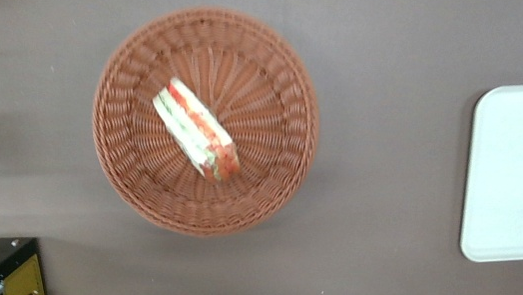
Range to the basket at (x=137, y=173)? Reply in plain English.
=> The basket at (x=137, y=173) is at a depth of 54.7 centimetres.
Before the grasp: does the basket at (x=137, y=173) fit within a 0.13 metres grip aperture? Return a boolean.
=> false
